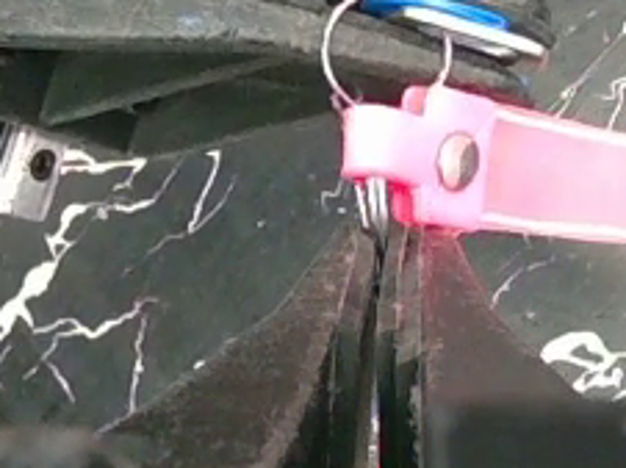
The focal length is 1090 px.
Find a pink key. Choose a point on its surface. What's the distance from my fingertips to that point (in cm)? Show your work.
Where the fingertips would meet: pixel (385, 244), depth ≈ 14.9 cm
Pink key: pixel (472, 164), depth ≈ 15.0 cm
Ahead = object depth - fingertip depth = 15.0 - 14.9 = 0.1 cm
Right of the fingertips ≈ 1.2 cm
Down from the fingertips ≈ -1.1 cm
Distance = √(ahead² + right² + down²) = √(0.1² + 1.2² + (-1.1)²) = 1.6 cm
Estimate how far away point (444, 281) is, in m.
0.117
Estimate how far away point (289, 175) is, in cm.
38.0
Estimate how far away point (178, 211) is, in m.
0.386
